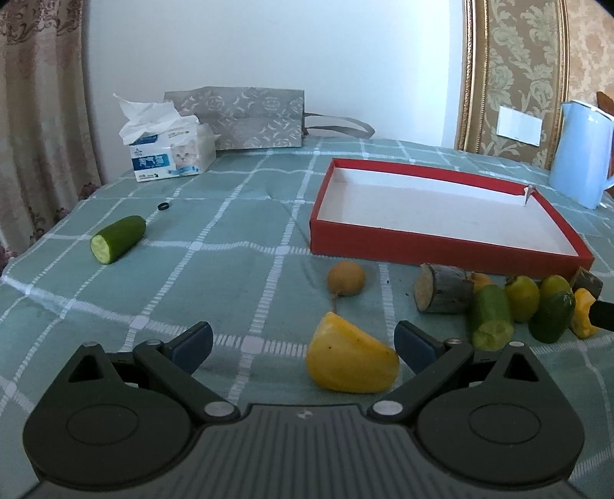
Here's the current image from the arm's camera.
Which of these two is further from the camera: the spot at pixel x=507, y=77, the spot at pixel x=201, y=372?
spot at pixel x=507, y=77
Which of these two is further from the camera: the spot at pixel x=521, y=126, the spot at pixel x=254, y=368?
spot at pixel x=521, y=126
Which of these two is further from the camera: the spot at pixel x=272, y=120, the spot at pixel x=100, y=334?
spot at pixel x=272, y=120
What is the depth value of the spot at pixel x=481, y=314, in meters? Just the number.
0.161
Straight-line distance, the spot at pixel x=507, y=77 to the spot at pixel x=201, y=372, in meters? Just the number.
0.930
If you stretched a string from the spot at pixel x=481, y=314 straight to the spot at pixel x=521, y=126, how long would it be, in meters? Just the number.
0.806
